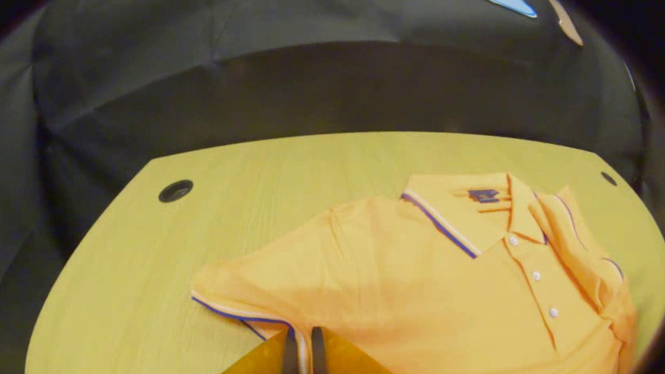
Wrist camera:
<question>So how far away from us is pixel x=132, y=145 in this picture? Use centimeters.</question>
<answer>About 44.9 cm.</answer>
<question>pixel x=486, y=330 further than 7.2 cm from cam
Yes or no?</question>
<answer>yes</answer>
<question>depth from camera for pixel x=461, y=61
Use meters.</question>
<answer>Around 0.386 m.</answer>
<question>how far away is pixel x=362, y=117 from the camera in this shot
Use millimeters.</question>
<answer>It's about 450 mm away.</answer>
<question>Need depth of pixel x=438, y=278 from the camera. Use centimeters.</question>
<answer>16.4 cm.</answer>
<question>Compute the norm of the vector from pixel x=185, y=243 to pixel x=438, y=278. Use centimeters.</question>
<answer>My estimate is 22.4 cm.</answer>
